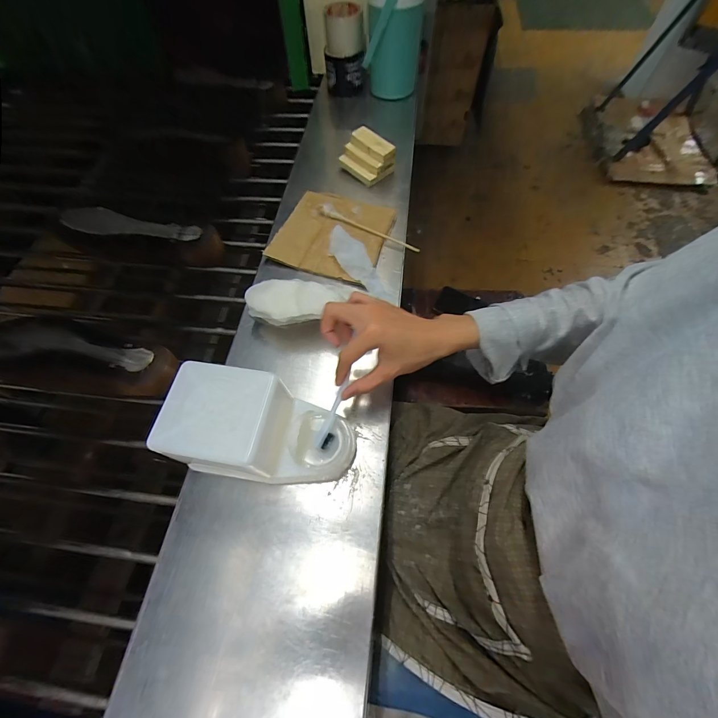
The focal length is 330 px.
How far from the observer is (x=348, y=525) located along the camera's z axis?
14.39 inches

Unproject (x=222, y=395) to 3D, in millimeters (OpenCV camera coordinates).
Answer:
(-137, 37, 329)

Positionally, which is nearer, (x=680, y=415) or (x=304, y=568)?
(x=680, y=415)

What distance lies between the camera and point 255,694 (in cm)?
30.5

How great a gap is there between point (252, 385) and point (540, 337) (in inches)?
12.06

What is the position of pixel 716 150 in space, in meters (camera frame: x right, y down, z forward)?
(1.919, -1.121, 1.766)

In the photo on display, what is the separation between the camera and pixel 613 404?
0.739 ft

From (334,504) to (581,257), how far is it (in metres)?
1.76

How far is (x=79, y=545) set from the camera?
40.1cm

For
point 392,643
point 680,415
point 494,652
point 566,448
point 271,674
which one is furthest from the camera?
point 392,643

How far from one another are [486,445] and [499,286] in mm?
1280

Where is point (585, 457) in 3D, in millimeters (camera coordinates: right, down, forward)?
(163, 71, 237)

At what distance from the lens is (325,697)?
302mm

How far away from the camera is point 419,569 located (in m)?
0.47

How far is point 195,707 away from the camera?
301 millimetres

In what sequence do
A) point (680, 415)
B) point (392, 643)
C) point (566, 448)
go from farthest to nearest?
point (392, 643) > point (566, 448) > point (680, 415)

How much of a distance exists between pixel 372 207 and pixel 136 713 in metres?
0.70

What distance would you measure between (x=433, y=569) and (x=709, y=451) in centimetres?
38.6

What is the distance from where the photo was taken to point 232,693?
306mm

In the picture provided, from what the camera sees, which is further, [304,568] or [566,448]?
[304,568]

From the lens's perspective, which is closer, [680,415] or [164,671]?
[680,415]

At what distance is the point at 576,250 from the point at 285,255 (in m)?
1.64

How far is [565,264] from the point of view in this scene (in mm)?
1550
